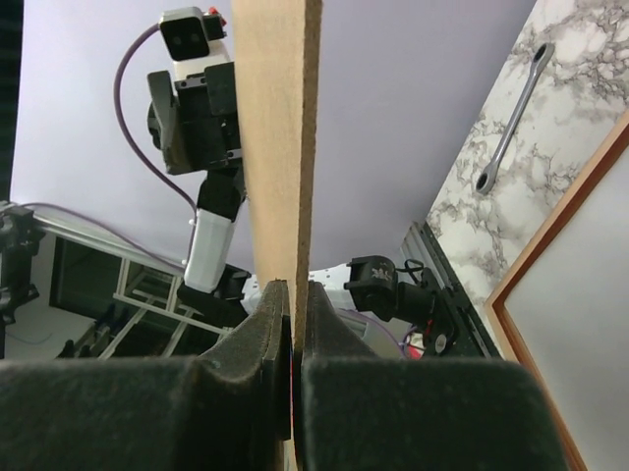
Operator: Estimate depth: point (445, 447). Round it.
Robot: Around 1 in
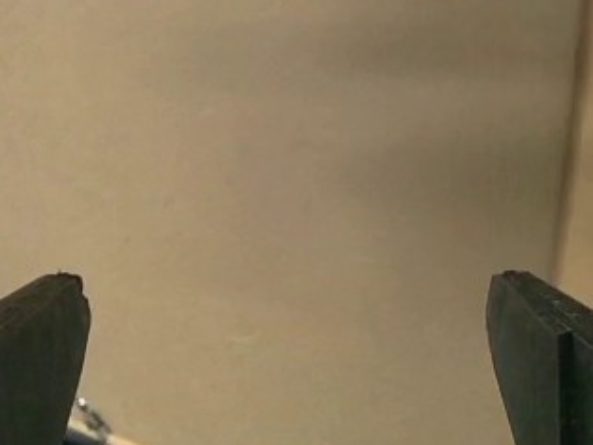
Operator: Estimate depth: point (393, 346). Round it.
Robot: Around 9 in
